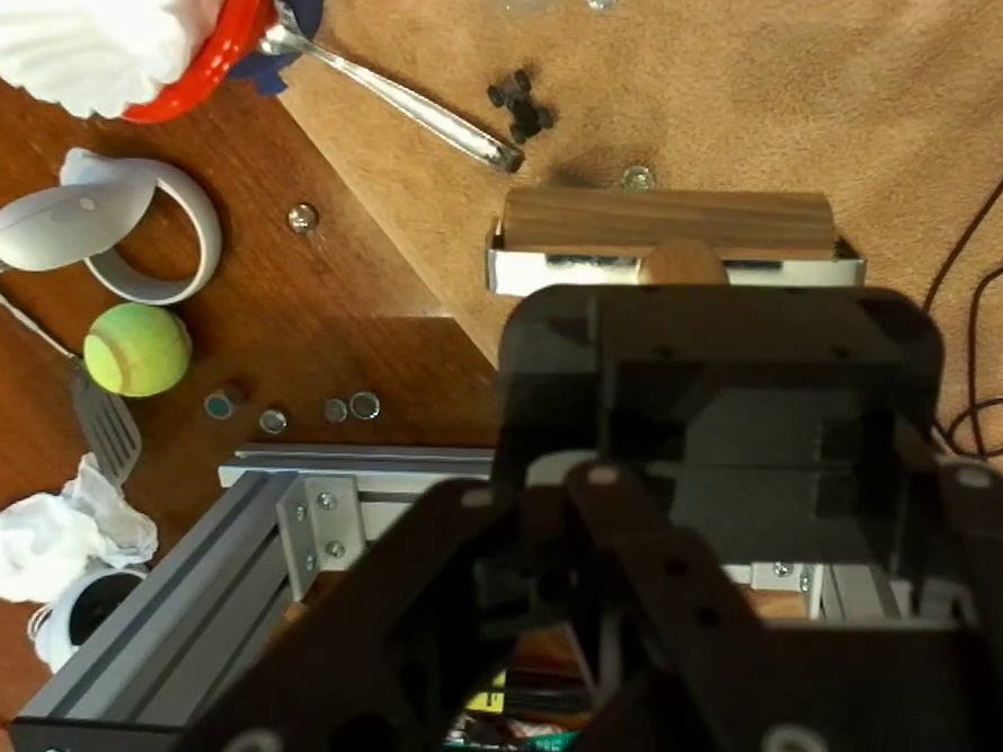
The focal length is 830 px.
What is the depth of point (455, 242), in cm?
53.4
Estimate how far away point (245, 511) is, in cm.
52.5
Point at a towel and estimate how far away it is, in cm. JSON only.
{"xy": [938, 122], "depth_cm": 48.2}
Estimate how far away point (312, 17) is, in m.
0.48
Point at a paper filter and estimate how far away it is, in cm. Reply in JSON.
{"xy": [82, 25], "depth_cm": 43.9}
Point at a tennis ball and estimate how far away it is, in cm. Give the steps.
Location: (138, 347)
Endpoints: (128, 396), (146, 306)
Apparent size = sqrt((146 - 128)**2 + (396 - 306)**2) = 92 px
Physical size ~ 6.0 cm
Depth = focal length * physical size / apparent size = 830 * 6.0 / 92 = 54.1 cm
